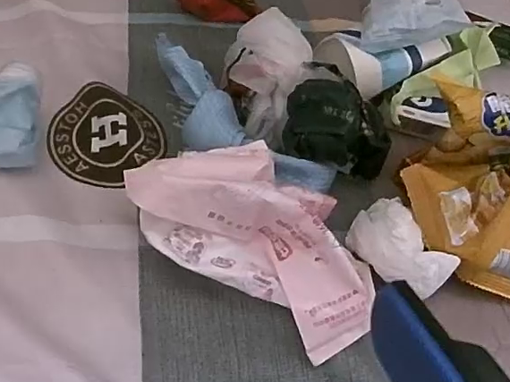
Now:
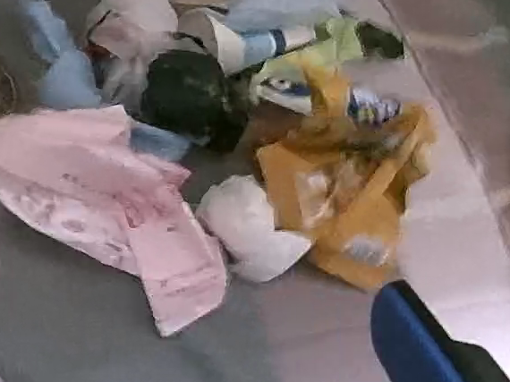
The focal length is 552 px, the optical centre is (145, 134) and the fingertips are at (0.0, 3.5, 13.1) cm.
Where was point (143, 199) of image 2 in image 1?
[289, 232]
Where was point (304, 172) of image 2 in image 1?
[448, 189]
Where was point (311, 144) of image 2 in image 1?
[454, 160]
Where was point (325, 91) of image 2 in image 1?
[460, 104]
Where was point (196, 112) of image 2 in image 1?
[335, 140]
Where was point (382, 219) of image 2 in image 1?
out of view
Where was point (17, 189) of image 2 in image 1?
[166, 230]
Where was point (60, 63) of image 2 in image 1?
[201, 104]
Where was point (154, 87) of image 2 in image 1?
[294, 119]
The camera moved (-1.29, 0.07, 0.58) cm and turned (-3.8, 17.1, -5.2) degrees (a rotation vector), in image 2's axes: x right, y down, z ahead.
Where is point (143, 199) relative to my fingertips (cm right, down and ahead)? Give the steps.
Same point in image 1: (289, 232)
Lens distortion: too large to triangulate
Estimated depth ≈ 26.5 cm
Right of the camera = (x - centre x) × depth / focal length = (143 - 145) × 26.5 / 552 = -0.1 cm
Down from the camera = (y - centre y) × depth / focal length = (199 - 134) × 26.5 / 552 = 3.1 cm
From the fingertips = (right, down, depth) - fingertips = (-0.1, 3.1, 26.5) - (0.0, 3.5, 13.1) = (-0.1, -0.4, 13.4) cm
Between the fingers? no
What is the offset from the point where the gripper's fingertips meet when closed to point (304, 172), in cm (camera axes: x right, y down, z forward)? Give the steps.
Same point in image 1: (448, 189)
Lens distortion: too large to triangulate
Estimated depth ≈ 29.8 cm
Right of the camera ≈ 8.9 cm
Down from the camera ≈ 2.1 cm
From the fingertips = (right, down, depth) - fingertips = (8.9, 2.1, 29.8) - (0.0, 3.5, 13.1) = (8.9, -1.4, 16.7) cm
Between the fingers? no
